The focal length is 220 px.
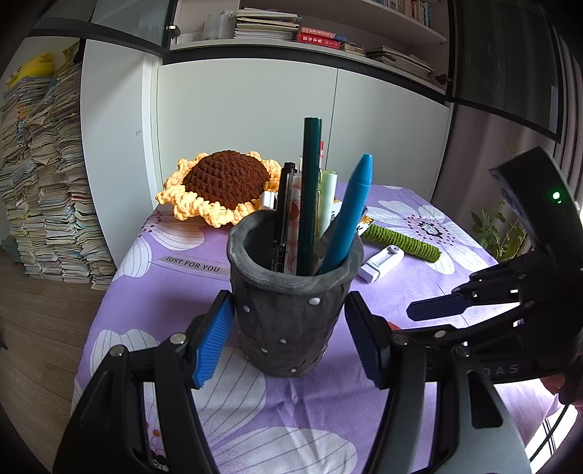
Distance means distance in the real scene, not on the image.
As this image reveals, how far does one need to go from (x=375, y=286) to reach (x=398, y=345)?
0.17m

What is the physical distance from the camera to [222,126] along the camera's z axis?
21.84 inches

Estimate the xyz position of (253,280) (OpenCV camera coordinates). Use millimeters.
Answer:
(-16, 17, 88)

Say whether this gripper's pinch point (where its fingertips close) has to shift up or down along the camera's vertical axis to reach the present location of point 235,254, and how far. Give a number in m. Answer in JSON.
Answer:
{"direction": "up", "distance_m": 0.028}

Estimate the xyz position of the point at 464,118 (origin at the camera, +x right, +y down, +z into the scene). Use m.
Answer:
(0.728, -0.508, 0.633)

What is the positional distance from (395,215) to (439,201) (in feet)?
2.22

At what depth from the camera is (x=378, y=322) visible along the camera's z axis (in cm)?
8.8

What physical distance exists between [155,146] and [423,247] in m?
0.70

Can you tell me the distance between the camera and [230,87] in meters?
0.49

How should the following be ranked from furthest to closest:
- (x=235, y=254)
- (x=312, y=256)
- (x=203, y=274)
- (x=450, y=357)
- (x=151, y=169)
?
(x=151, y=169), (x=203, y=274), (x=312, y=256), (x=235, y=254), (x=450, y=357)

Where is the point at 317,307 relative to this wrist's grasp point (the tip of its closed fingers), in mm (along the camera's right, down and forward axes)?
(11, -4, -34)

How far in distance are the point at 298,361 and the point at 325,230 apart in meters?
0.08

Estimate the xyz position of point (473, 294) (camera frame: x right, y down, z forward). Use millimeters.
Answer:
(139, 43, 126)

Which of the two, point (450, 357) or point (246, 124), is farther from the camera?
point (246, 124)

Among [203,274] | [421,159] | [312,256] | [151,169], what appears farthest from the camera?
[421,159]

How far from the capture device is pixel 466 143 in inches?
25.93

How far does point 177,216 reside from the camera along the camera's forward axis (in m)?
0.25

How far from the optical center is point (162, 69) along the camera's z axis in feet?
1.33

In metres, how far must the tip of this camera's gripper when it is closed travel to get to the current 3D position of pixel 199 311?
0.10

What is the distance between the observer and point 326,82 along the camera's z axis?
53.6 centimetres

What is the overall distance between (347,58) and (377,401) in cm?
78.8

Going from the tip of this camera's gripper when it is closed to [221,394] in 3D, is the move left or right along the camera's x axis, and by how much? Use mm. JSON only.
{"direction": "left", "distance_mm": 49}

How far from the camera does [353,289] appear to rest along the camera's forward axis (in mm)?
222

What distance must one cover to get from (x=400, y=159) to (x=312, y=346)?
81.1cm

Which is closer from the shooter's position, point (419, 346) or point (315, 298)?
point (419, 346)

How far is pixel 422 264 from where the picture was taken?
267mm

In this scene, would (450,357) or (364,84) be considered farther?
(364,84)
